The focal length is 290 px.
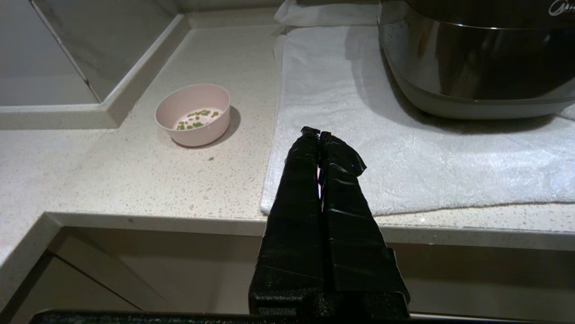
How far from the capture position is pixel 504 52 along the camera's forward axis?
1.008ft

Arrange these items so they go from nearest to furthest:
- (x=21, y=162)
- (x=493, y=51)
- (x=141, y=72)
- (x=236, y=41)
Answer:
(x=493, y=51)
(x=21, y=162)
(x=141, y=72)
(x=236, y=41)

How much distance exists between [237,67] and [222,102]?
0.162m

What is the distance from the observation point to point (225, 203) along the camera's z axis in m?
0.388

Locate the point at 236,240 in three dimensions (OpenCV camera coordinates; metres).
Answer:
(-0.076, 0.110, 0.437)

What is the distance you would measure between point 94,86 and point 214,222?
1.076 feet

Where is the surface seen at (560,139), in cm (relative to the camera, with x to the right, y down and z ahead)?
(36.5, -3.6, 38.8)

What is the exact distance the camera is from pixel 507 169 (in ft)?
1.205

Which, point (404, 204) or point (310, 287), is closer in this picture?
point (310, 287)

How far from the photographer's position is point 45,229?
0.410 m

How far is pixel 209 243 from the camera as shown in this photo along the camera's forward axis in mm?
457

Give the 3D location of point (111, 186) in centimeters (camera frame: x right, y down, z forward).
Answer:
(-25.9, 2.9, 42.9)

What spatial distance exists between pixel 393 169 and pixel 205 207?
0.252 metres

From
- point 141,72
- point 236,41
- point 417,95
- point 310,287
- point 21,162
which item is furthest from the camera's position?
point 236,41

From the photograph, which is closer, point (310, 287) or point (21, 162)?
point (310, 287)

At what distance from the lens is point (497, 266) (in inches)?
15.89

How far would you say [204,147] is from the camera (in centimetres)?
46.3

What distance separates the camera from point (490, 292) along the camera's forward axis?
1.540ft

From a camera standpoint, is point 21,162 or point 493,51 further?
point 21,162

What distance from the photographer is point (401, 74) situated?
40.3 cm

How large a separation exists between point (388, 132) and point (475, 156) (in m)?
0.116

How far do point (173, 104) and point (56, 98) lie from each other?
205mm

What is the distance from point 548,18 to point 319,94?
309 millimetres
